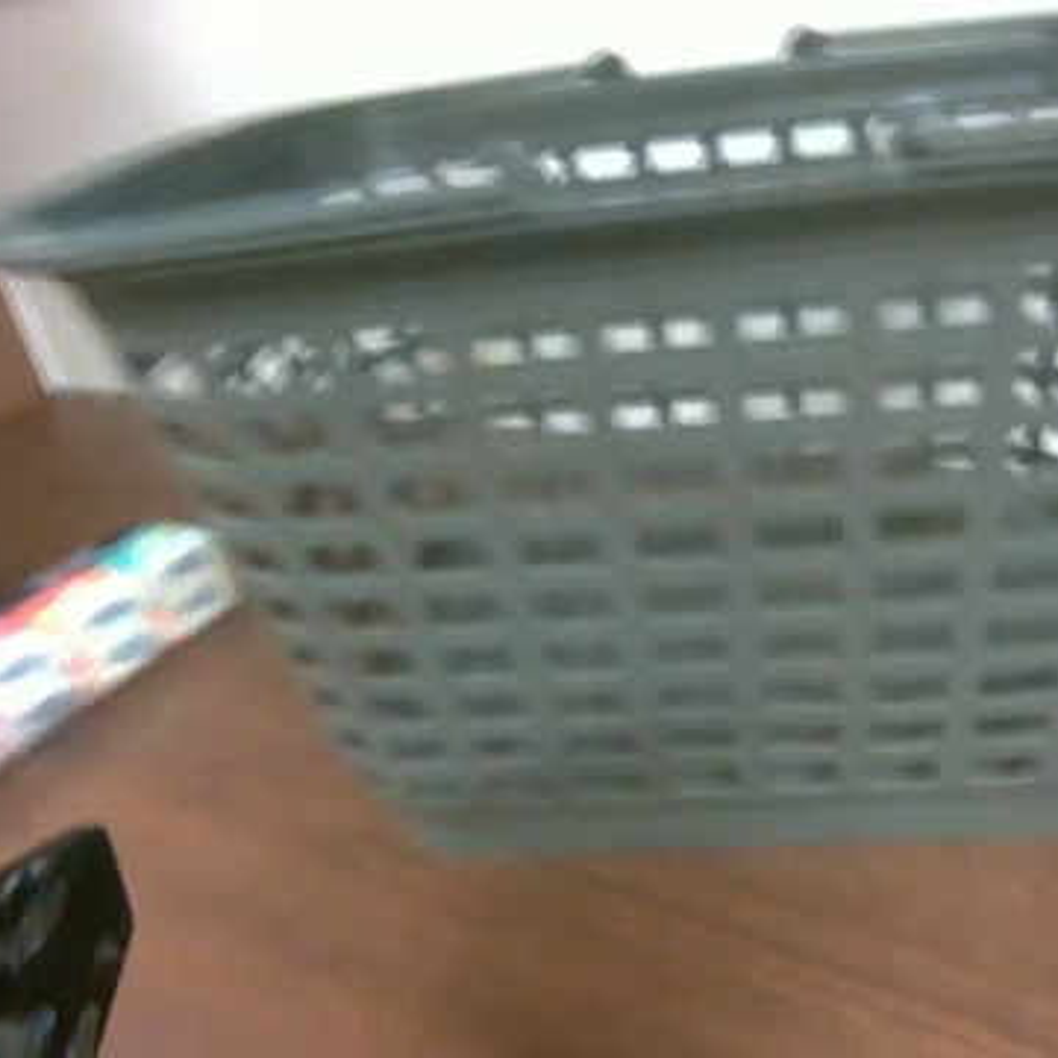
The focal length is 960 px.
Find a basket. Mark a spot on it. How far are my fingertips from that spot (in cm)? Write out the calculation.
Where the fingertips would meet: at (624, 876), depth: about 9.5 cm
Basket: at (747, 401), depth: about 25.8 cm
Ahead = object depth - fingertip depth = 25.8 - 9.5 = 16.3 cm
Right of the fingertips: about 3.3 cm
Down from the fingertips: about -6.9 cm
Distance = sqrt(ahead^2 + right^2 + down^2) = sqrt(16.3^2 + 3.3^2 + (-6.9)^2) = 18.0 cm
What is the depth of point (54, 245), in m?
0.237
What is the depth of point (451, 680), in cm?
33.7
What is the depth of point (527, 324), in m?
0.247
